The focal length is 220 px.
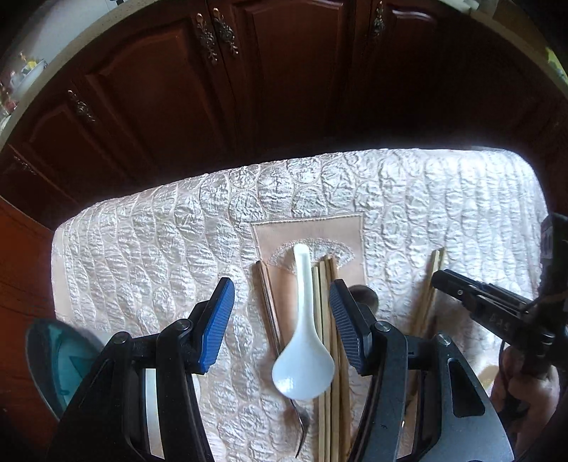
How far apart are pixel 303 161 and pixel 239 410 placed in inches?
9.86

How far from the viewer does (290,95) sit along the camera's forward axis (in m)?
0.556

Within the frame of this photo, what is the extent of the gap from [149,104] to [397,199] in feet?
2.082

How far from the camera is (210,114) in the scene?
0.556 m

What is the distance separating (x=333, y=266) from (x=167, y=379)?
16.9 cm

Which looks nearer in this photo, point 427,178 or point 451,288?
point 451,288

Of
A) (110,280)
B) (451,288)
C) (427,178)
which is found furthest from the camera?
(110,280)

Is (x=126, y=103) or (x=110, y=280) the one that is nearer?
(x=110, y=280)

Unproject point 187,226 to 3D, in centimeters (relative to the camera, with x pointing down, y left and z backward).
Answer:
(-0.6, 8.9, -19.5)

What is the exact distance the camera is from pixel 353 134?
753 millimetres

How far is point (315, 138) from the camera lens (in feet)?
2.430

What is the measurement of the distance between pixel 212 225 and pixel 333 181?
11.7 cm

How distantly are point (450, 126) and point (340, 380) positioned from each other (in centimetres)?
109.4

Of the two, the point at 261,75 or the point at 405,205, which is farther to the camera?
the point at 261,75

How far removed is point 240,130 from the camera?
0.644m

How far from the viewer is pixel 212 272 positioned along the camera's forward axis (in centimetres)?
20.6

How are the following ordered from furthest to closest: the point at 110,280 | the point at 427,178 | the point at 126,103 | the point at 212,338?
the point at 126,103, the point at 110,280, the point at 427,178, the point at 212,338

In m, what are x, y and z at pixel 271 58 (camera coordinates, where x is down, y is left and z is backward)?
(-0.448, 0.024, -0.433)

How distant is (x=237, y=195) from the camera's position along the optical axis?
0.623 ft

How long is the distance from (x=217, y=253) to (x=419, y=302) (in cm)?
21.1

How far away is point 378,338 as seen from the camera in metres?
0.070

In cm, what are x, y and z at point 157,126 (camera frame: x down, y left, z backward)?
(-32.0, 37.2, -52.9)

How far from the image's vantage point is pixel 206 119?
570mm
